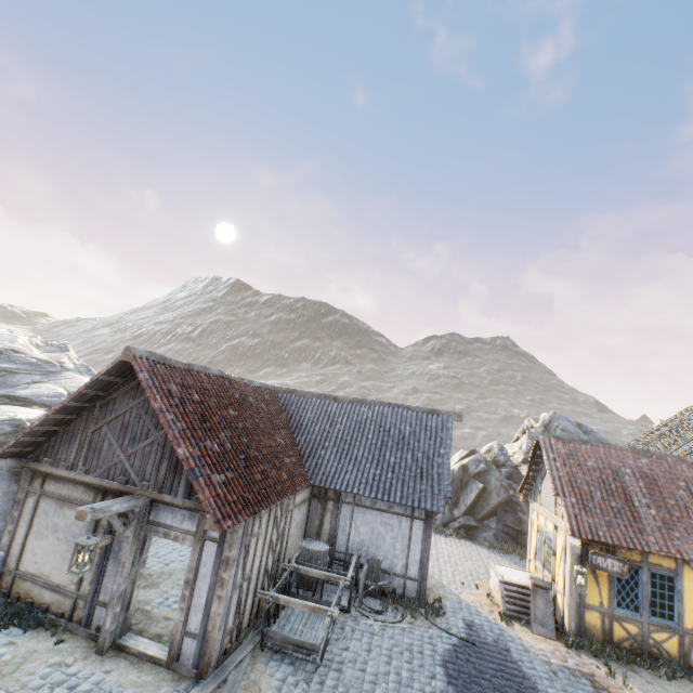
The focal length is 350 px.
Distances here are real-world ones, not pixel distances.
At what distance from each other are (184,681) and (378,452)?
7489 millimetres

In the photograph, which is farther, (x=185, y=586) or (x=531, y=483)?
(x=531, y=483)

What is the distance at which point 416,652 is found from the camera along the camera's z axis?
8.47 meters

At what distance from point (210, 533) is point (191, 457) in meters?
1.74

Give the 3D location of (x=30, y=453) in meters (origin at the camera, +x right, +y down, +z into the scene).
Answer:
(-7.48, 2.53, 8.21)

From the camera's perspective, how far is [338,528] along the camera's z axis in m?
11.7

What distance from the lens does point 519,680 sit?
8.06 metres

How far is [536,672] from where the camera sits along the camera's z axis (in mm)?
8430

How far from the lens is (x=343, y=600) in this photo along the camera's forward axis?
10070 millimetres

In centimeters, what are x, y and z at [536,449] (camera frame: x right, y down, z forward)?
(745, 405, 1359)

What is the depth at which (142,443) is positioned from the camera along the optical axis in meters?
7.69

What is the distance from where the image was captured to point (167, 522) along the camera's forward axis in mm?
7473

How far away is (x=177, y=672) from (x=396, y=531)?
267 inches

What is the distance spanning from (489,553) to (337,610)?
12.0 meters

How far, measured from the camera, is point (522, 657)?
29.3 ft

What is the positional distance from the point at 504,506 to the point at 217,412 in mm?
17102

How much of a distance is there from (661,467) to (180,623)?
15195mm

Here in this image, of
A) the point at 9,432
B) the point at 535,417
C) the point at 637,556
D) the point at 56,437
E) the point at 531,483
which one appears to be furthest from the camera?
the point at 535,417

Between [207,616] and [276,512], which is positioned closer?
[207,616]

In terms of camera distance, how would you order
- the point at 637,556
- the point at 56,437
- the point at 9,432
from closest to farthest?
1. the point at 56,437
2. the point at 637,556
3. the point at 9,432

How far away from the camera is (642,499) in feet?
36.0

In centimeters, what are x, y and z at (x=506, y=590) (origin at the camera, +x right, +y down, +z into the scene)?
(533, 815, 1157)

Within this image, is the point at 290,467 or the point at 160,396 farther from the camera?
the point at 290,467
